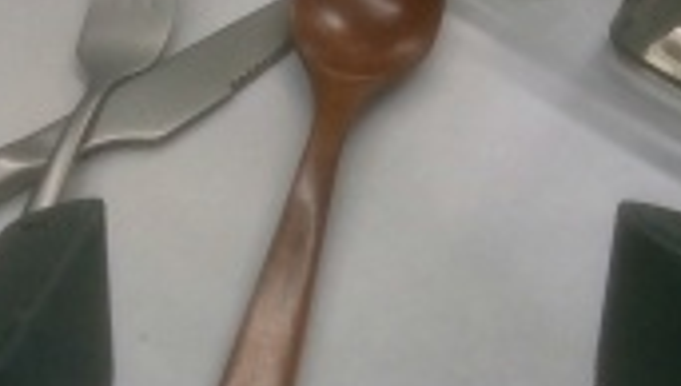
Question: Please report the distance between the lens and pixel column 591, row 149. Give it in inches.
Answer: Pixel column 591, row 149 sits about 8.9 in away.

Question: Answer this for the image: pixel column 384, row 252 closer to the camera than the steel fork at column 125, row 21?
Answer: yes

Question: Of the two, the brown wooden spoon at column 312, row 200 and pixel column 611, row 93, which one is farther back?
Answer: The more distant is pixel column 611, row 93.

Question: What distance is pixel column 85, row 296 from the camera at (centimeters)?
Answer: Somewhere near 8.9 cm.

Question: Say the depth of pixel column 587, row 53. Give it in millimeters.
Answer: The camera is 249 mm from pixel column 587, row 53.

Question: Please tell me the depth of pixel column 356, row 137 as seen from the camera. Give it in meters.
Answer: Pixel column 356, row 137 sits about 0.222 m away.

